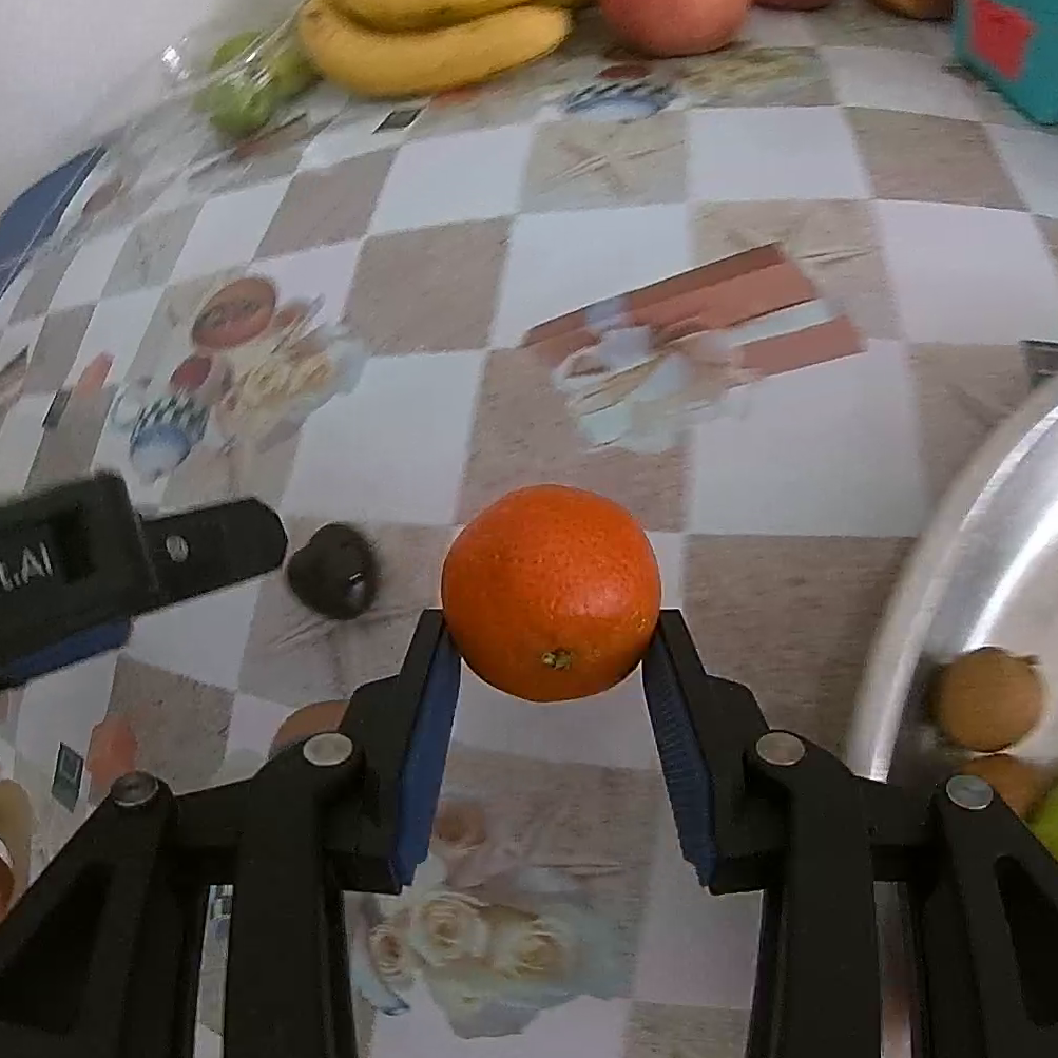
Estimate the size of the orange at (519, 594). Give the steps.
Real span ≈ 3.7 cm
Opposite edges: (443, 601), (660, 583)
Span in pixels = √((660 − 443)² + (601 − 583)²) = 218 px
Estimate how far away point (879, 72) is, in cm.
22.7
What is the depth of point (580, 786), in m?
0.144
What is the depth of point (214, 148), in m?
0.362
